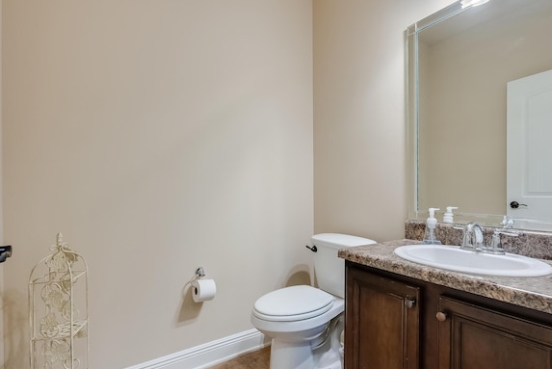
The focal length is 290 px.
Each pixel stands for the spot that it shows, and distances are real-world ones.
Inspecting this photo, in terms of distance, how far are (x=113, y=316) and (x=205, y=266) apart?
0.54 meters

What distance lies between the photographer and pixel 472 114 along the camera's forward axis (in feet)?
4.64

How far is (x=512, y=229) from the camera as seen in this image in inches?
48.2

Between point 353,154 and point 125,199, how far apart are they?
56.2 inches

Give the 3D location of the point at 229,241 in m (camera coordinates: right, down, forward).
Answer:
(-0.31, 0.37, 1.89)

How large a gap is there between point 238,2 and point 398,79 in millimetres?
1171

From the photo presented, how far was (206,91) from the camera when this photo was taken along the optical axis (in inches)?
70.4

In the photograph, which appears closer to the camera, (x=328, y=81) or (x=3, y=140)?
(x=3, y=140)

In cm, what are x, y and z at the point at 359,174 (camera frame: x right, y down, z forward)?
(55, -6, 191)

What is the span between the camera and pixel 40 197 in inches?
52.2

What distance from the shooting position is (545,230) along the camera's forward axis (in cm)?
115

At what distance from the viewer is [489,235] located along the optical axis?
1.27 m

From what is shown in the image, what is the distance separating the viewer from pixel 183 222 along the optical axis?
1.70 metres

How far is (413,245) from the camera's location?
1384 mm

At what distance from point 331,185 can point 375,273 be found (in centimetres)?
101

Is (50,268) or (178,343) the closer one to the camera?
(50,268)

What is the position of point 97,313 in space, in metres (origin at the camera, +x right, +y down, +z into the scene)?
(-0.91, 0.66, 1.46)

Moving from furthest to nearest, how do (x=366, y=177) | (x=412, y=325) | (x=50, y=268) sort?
(x=366, y=177), (x=50, y=268), (x=412, y=325)

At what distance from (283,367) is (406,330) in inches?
28.8

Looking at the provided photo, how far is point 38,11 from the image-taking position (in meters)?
1.31

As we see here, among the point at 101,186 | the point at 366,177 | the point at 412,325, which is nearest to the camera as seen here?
the point at 412,325

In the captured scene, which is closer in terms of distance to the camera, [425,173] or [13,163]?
[13,163]

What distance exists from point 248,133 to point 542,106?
150 centimetres
